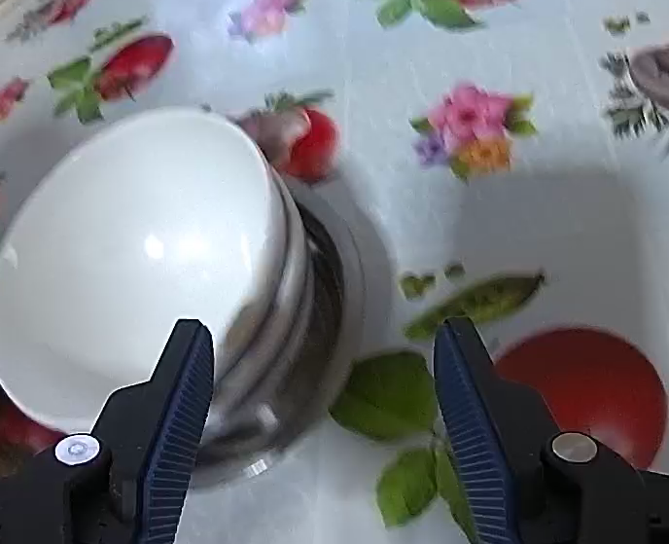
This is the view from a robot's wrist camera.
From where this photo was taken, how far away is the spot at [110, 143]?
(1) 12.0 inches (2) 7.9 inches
2
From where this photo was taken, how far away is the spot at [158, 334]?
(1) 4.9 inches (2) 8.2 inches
2
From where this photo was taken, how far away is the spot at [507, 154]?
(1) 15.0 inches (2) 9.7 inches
2
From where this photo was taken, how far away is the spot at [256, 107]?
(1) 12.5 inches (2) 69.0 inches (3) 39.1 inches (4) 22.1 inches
1
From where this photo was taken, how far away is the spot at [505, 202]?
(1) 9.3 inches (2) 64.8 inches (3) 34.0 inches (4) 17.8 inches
1
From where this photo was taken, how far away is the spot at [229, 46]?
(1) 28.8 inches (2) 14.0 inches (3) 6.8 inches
2
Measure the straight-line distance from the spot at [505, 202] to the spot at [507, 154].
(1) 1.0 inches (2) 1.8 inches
1
